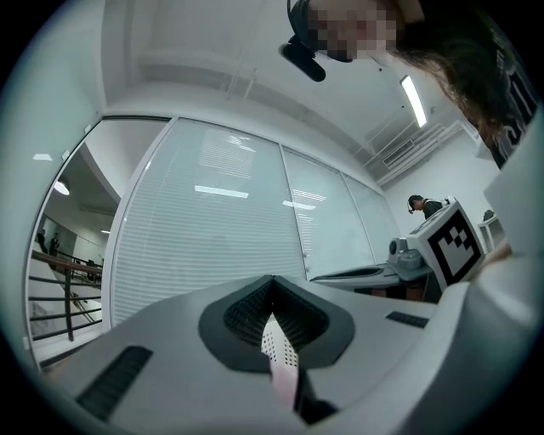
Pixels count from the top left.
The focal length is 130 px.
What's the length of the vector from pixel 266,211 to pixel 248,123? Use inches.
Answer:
roughly 45.3 inches
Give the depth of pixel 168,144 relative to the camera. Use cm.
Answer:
roughly 75.0 centimetres
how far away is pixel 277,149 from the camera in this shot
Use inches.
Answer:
roughly 51.1 inches
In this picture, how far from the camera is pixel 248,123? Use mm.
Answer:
roughly 1306 millimetres
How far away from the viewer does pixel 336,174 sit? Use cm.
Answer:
roughly 170.5 centimetres
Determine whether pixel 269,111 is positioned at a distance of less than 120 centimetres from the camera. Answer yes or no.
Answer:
no
